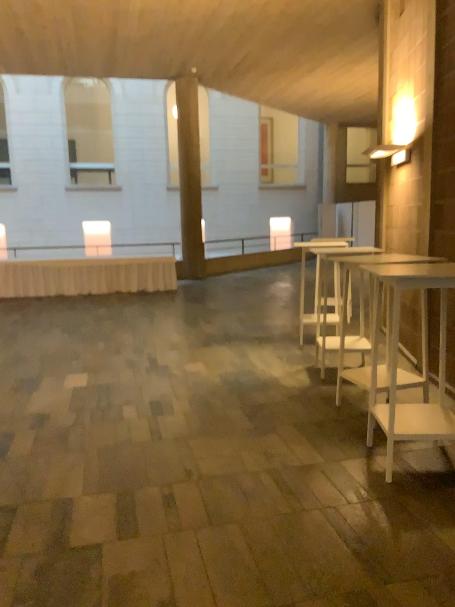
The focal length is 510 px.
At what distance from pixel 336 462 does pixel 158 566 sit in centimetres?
132

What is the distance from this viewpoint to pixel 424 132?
4461mm

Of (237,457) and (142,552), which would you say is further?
(237,457)

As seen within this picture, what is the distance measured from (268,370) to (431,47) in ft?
10.4

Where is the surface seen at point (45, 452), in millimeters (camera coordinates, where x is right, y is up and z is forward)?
(-1170, -1006, 3289)

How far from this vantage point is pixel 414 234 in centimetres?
468

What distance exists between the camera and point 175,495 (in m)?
2.75

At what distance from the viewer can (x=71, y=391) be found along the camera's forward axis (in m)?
4.42

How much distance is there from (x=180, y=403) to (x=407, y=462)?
6.01 ft

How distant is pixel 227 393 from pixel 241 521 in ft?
6.08

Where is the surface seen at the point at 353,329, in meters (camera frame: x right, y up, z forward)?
(1.00, -0.26, 4.03)

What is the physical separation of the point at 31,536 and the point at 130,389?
2.08 m

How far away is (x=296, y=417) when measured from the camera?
380 cm

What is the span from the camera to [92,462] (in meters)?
3.15

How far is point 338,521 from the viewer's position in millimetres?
2504

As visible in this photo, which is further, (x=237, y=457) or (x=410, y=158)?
(x=410, y=158)

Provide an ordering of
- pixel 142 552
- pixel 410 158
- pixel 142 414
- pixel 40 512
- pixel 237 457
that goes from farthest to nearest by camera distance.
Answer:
pixel 410 158 → pixel 142 414 → pixel 237 457 → pixel 40 512 → pixel 142 552

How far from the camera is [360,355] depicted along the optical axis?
12.9ft

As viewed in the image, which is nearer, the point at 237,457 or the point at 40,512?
the point at 40,512

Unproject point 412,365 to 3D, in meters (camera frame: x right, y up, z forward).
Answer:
(1.39, -0.51, 3.81)

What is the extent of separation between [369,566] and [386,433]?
2.94ft

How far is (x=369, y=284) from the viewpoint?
3.30 metres

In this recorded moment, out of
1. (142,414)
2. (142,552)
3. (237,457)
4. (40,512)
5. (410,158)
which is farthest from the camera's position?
(410,158)
